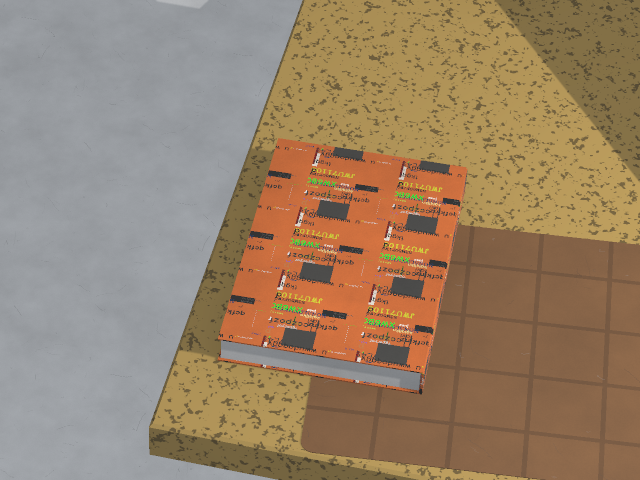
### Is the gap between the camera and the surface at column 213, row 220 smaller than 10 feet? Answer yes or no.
yes

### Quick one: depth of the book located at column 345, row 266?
around 4.8 feet

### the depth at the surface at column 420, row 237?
around 4.9 feet

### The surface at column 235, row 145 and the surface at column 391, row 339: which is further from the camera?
the surface at column 235, row 145

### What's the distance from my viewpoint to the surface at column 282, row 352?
around 4.7 feet

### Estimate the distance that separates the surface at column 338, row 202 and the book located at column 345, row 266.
around 0.2 feet

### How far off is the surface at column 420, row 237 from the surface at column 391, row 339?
around 0.3 feet

